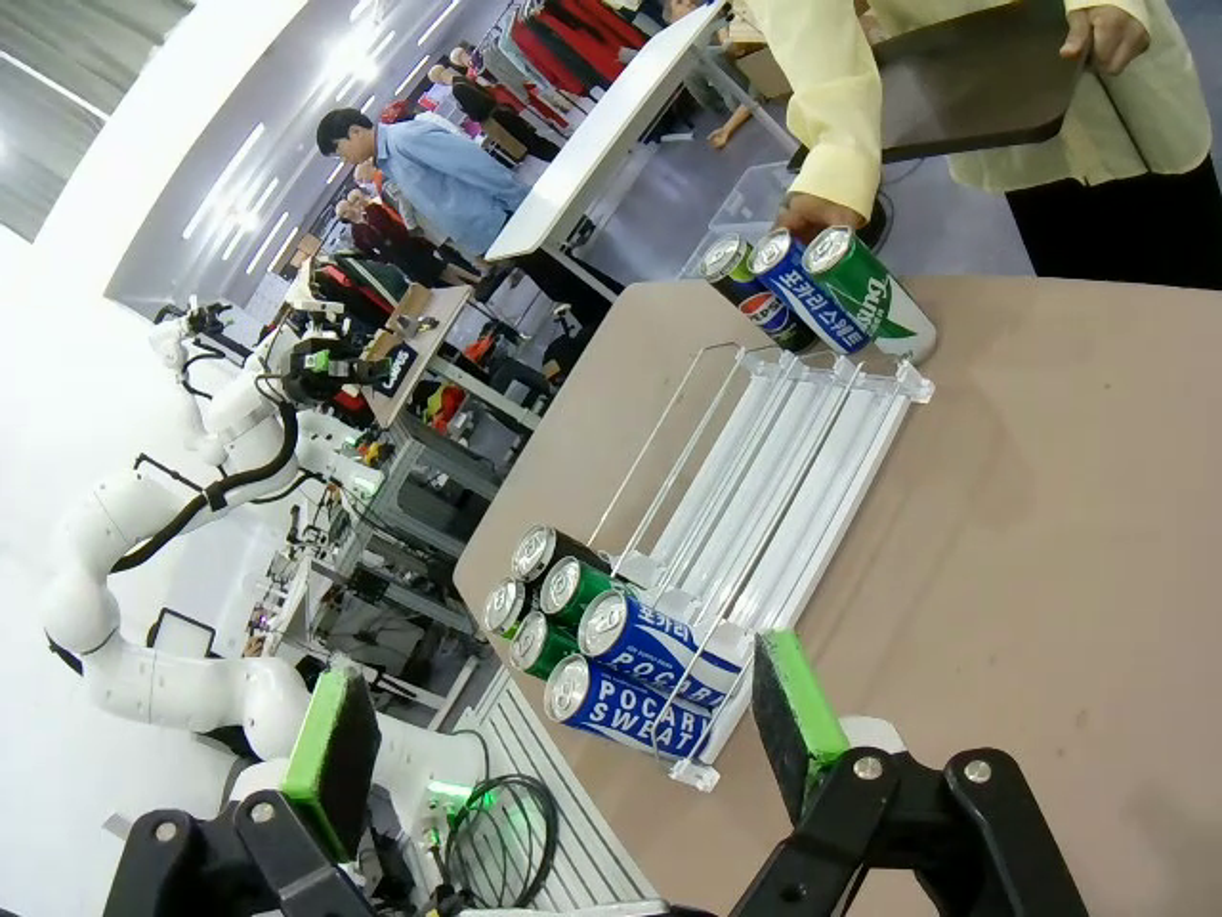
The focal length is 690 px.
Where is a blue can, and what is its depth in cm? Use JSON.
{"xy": [638, 640], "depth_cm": 48.4}
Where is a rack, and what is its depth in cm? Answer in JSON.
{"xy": [736, 562], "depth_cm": 62.0}
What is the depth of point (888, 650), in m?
0.459
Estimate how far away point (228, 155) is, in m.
4.152
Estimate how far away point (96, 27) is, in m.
2.804
